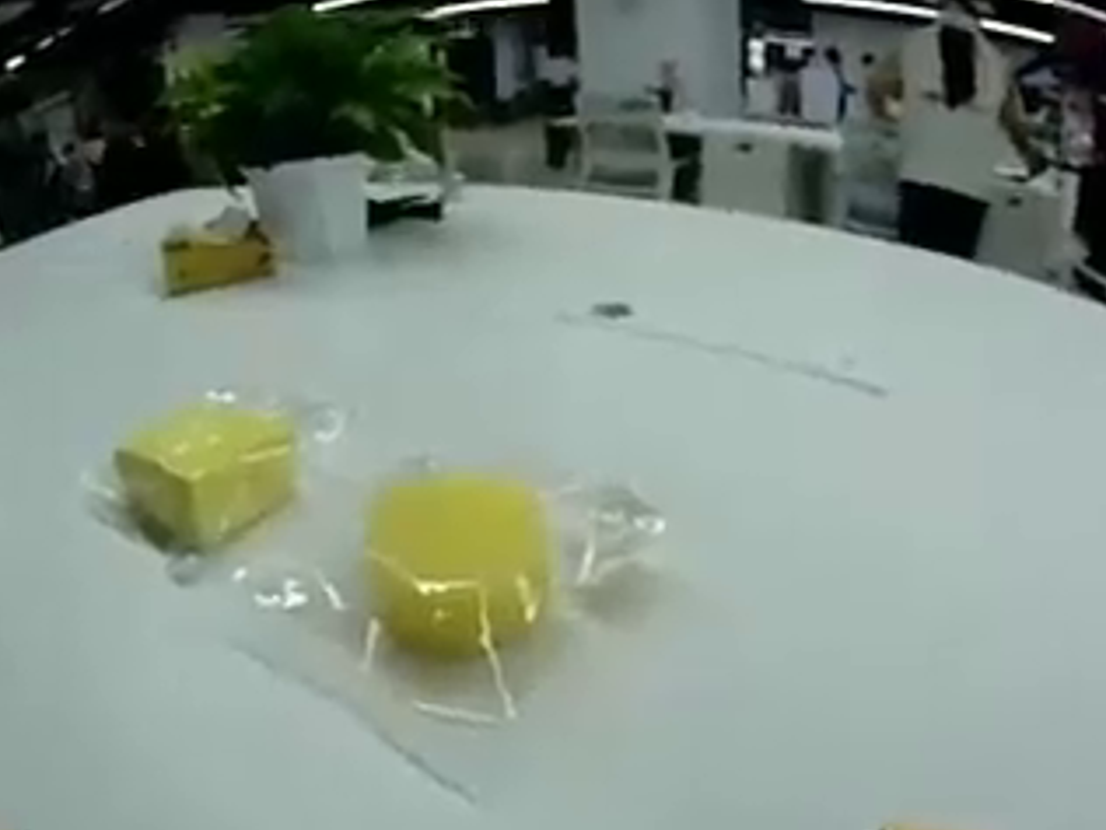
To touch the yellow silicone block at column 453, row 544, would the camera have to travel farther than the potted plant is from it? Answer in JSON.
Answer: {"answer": "no"}
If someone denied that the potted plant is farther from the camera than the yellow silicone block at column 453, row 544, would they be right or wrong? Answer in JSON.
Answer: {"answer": "wrong"}
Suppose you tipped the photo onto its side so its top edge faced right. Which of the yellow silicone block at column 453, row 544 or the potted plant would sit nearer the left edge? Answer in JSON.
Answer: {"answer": "the yellow silicone block"}
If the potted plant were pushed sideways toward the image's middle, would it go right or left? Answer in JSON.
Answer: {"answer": "right"}
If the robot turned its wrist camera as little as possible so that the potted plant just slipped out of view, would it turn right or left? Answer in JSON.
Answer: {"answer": "right"}
